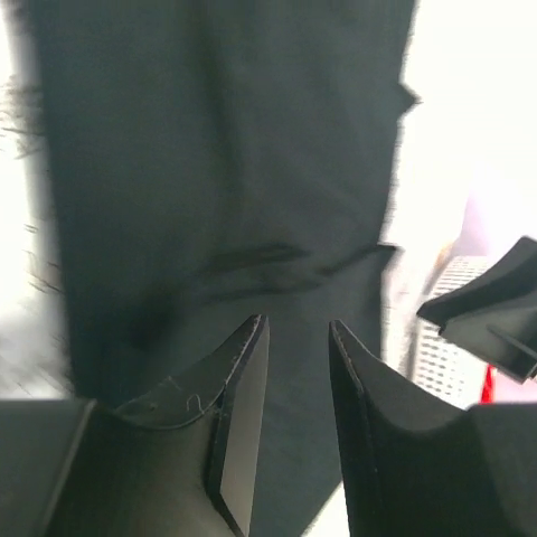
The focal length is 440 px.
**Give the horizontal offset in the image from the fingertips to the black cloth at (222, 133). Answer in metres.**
0.031 metres to the left.

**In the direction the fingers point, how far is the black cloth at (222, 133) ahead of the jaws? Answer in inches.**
3.0 inches.

